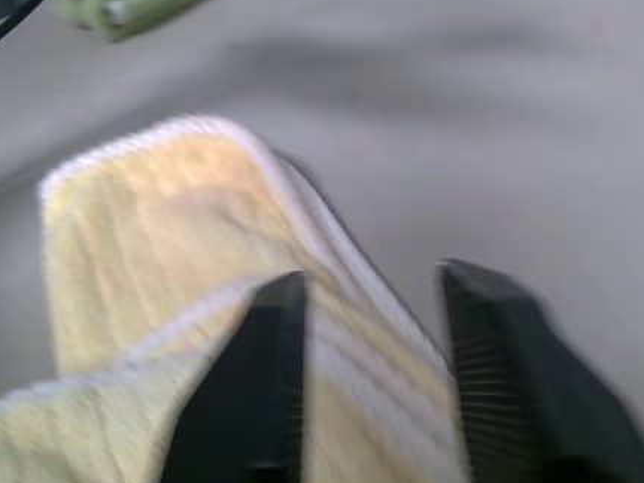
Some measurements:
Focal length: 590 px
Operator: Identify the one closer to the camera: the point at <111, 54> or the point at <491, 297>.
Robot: point at <491, 297>
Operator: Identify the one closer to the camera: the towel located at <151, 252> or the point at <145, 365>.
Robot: point at <145, 365>
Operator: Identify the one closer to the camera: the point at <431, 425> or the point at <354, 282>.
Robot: point at <431, 425>
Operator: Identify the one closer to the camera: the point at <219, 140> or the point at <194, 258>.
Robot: point at <194, 258>
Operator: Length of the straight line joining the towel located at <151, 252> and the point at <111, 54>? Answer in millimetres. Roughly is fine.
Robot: 277
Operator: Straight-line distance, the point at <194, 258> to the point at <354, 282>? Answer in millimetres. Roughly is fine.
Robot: 67
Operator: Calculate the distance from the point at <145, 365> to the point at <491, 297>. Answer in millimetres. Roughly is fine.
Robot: 135
